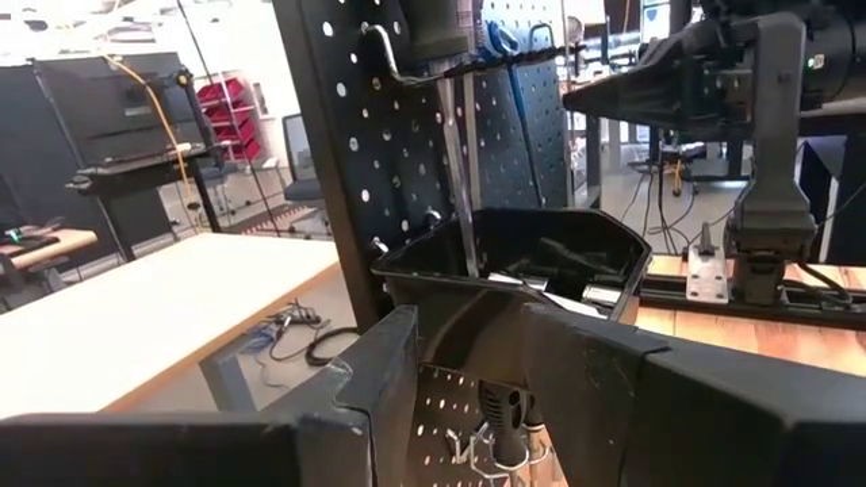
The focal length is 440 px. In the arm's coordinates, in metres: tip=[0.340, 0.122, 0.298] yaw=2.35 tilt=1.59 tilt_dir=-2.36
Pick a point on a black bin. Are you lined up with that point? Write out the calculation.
Black bin: pixel (573, 248)
Where the gripper would land if lowered vertically: below the picture
Error right in the picture ≈ 0.061 m
Error up in the picture ≈ 0.141 m
Picture right, in the arm's axes = (cos(yaw), sin(yaw)) = (cos(2.35), sin(2.35)) = (-0.703, 0.711)
Picture up, in the arm's axes = (-sin(yaw), cos(yaw)) = (-0.711, -0.703)
Move = error right × picture right + error up × picture up = 0.061 × (-0.703, 0.711) + 0.141 × (-0.711, -0.703) = (-0.143, -0.056) m
Target = tip + move = (0.340, 0.122) + (-0.143, -0.056) = (0.197, 0.066) m
Length of the move = √((-0.143)² + (-0.056)²) = 0.154 m
Lined up (within 0.02 m)? 0.154 ≥ 0.02, so no
